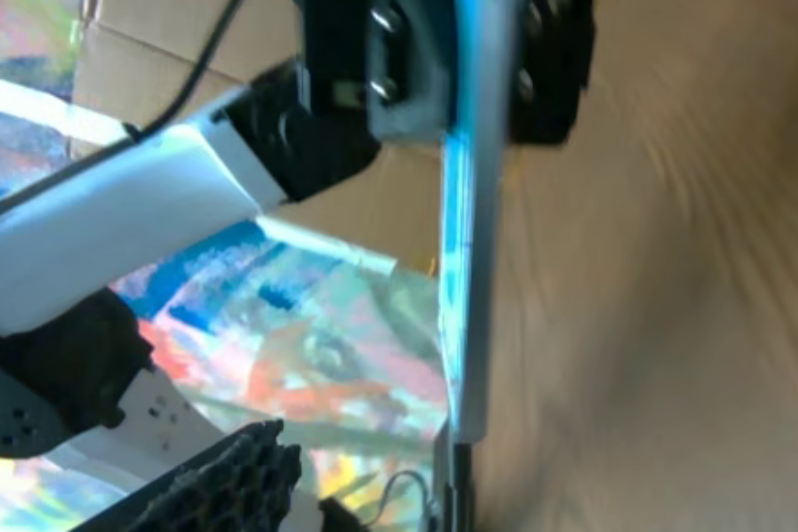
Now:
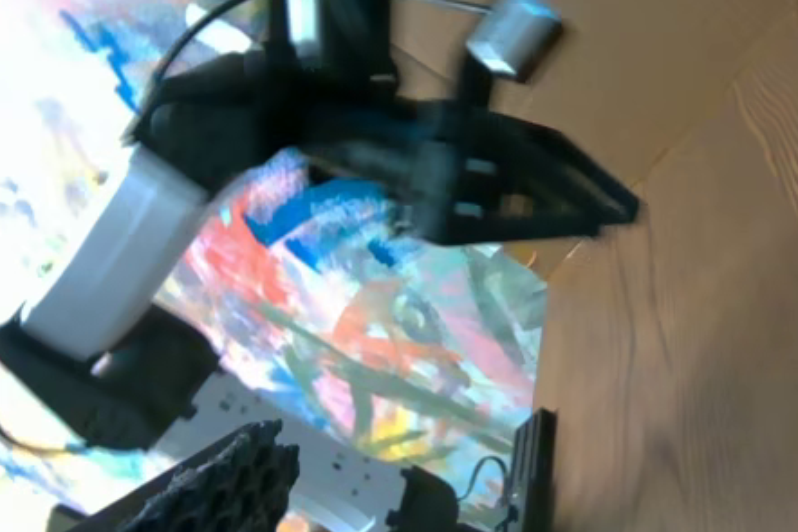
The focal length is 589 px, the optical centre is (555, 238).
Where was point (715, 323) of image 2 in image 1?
[585, 272]
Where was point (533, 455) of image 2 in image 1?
[450, 460]
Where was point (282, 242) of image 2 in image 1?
[165, 312]
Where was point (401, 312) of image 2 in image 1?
[314, 355]
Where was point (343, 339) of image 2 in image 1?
[261, 399]
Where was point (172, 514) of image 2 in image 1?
on the gripper
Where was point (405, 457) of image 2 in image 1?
[362, 505]
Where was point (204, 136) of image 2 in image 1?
moved
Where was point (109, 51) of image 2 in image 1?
out of view
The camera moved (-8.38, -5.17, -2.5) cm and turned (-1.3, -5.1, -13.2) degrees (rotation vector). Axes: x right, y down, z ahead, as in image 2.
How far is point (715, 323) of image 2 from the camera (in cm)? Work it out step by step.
In image 1: (585, 272)
Lens distortion: small
Corrected for the turn = (585, 272) rotated by (1.3, 5.1, 13.2) degrees = (630, 271)
Shift in x = 630 - 715 = -85 px
Pixels from centre = 630 - 555 = 75 px
Depth = (focal length · move right - pixels from centre · move ahead) / shift = (589 · (-8.38) - 75 · (-2.5)) / (-85) = (-4935.82 - (-187.5)) / (-85) = -4748.32 / (-85) = 55.9 cm
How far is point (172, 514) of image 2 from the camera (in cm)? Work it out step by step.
In image 1: it moves with the camera, so can't triangulate
Estimated depth ≈ 7.2 cm
